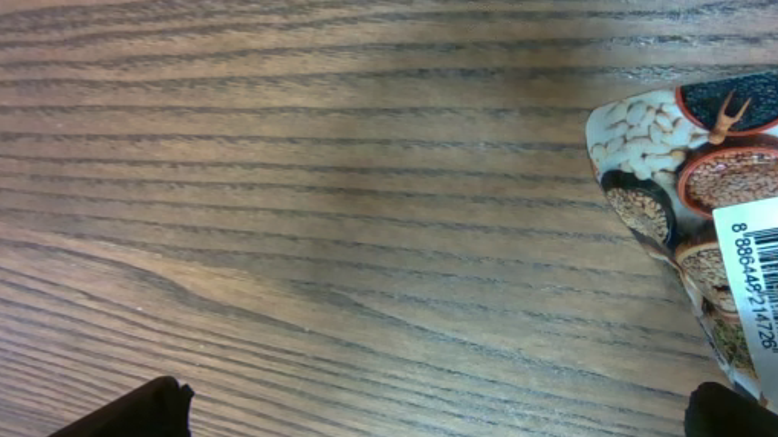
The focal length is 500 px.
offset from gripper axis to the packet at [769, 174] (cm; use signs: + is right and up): +5.9, +4.1
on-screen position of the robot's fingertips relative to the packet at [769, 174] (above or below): below
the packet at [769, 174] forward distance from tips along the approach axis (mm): 16
